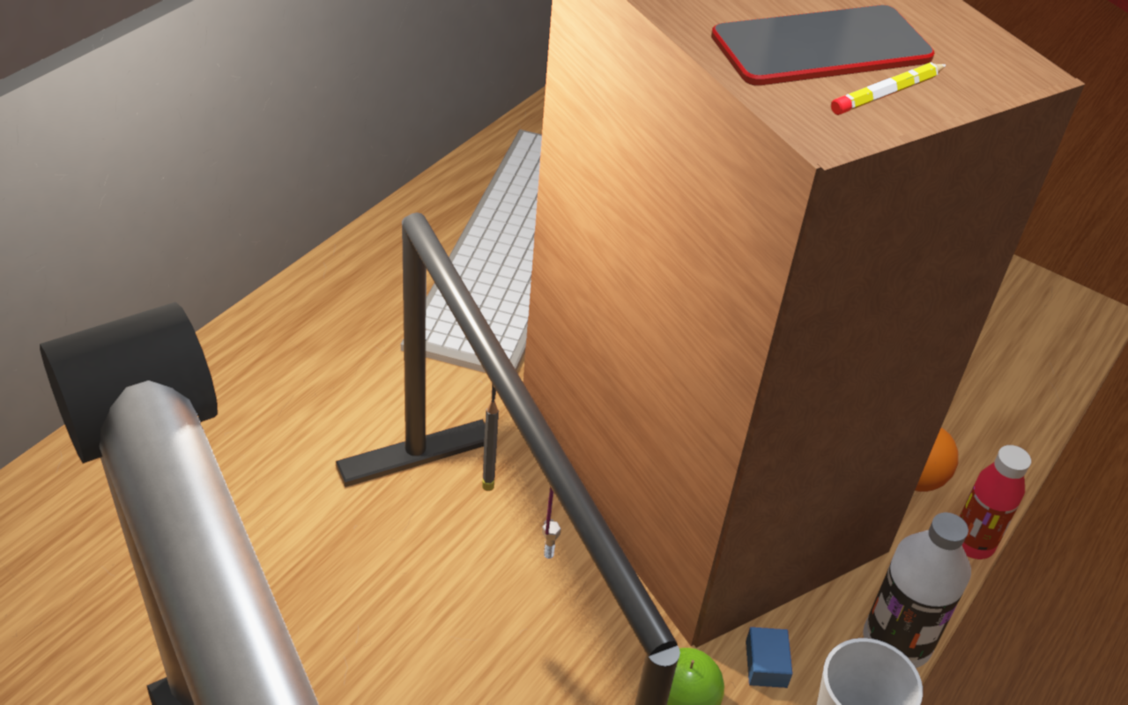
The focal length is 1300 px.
The bottle at (921, 589) appears at a camera distance of 111.6cm.
The z-distance from the camera to the block at (768, 657) is 116.5cm.
The photo places the pencil at (885, 88) at a depth of 87.0cm.
Of pixel (946, 189) and pixel (179, 454), the more remote from the camera is pixel (946, 189).
Between pixel (558, 380) and pixel (1072, 137), the one more in the foreground is pixel (558, 380).
As the crow flies, the block at (768, 657) to the pencil at (885, 88) is 53.8cm.
From the viewpoint of this photo, pixel (833, 535) is 119.2cm away.
